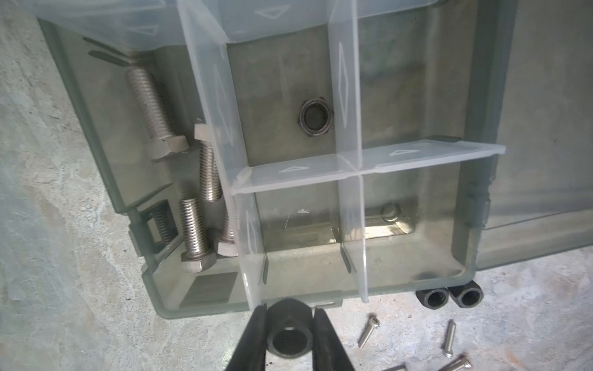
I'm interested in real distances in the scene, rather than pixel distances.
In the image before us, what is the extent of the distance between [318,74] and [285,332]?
13.3cm

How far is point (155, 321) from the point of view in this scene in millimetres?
197

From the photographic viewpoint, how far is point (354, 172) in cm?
9.6

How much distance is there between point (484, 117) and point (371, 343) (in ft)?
0.664

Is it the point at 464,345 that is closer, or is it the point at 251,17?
the point at 251,17

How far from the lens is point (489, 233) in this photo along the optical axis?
0.169 m

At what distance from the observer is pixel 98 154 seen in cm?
10.4

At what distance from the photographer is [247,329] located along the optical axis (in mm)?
75

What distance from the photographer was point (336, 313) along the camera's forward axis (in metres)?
0.195

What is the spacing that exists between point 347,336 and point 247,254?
6.00 inches

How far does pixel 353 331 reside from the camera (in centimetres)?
20.1

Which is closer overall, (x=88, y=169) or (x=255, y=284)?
(x=255, y=284)

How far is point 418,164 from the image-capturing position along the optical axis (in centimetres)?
9.4

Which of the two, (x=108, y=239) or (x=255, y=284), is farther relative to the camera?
(x=108, y=239)

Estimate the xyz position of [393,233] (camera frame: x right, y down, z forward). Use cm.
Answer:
(8.5, 3.0, 16.9)

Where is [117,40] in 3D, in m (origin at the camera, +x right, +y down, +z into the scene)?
(-0.092, -0.077, 0.111)

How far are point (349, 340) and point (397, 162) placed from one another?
183 millimetres
